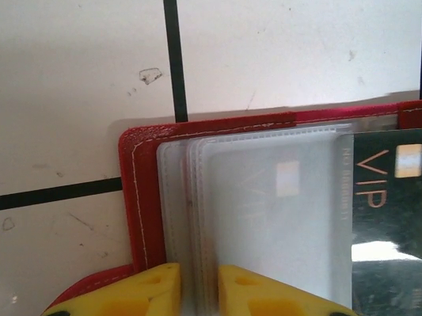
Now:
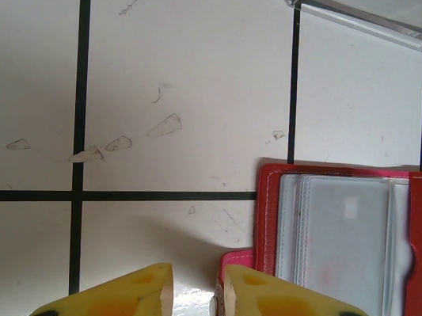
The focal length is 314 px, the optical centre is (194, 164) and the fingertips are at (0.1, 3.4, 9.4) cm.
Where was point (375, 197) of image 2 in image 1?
[331, 155]
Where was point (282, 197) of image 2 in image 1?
[162, 181]
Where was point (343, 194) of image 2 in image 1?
[269, 160]
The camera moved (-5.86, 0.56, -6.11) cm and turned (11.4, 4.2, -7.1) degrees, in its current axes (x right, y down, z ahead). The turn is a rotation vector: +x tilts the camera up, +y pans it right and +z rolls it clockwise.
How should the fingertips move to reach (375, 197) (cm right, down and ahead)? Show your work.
In image 1: (331, 155)
Lens distortion: small
Without the rotation = (331, 155) rotated by (-11.4, -4.2, 7.1) degrees = (303, 233)
Shift in x = 303 − 375 = -72 px
Pixels from centre = 303 − 194 = 109 px
Depth = (focal length × move right − pixels from centre × move ahead) ÷ shift = (314 × (-5.86) − 109 × (-6.11)) ÷ (-72) = (-1840.04 − (-665.99)) ÷ (-72) = -1174.05 ÷ (-72) = 16.3 cm
Right of the camera ≈ 9.6 cm
Down from the camera ≈ 1.7 cm
From the fingertips = (right, down, depth) − fingertips = (9.6, 1.7, 16.3) − (0.1, 3.4, 9.4) = (9.5, -1.7, 6.9) cm
Between the fingers? no
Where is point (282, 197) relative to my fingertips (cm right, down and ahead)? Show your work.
In image 1: (162, 181)
Lens distortion: small
Without the rotation = (162, 181) rotated by (-11.4, -4.2, 7.1) degrees = (131, 240)
Shift in x = 131 − 282 = -151 px
Pixels from centre = 131 − 194 = -63 px
Depth = (focal length × move right − pixels from centre × move ahead) ÷ shift = (314 × (-5.86) − (-63) × (-6.11)) ÷ (-151) = (-1840.04 − 384.93) ÷ (-151) = -2224.97 ÷ (-151) = 14.7 cm
Right of the camera = (x − centre x) × depth ÷ focal length = (282 − 194) × 14.7 ÷ 314 = 4.1 cm
Down from the camera = (y − centre y) × depth ÷ focal length = (197 − 164) × 14.7 ÷ 314 = 1.5 cm
From the fingertips = (right, down, depth) − fingertips = (4.1, 1.5, 14.7) − (0.1, 3.4, 9.4) = (4.0, -1.9, 5.3) cm
Between the fingers? no
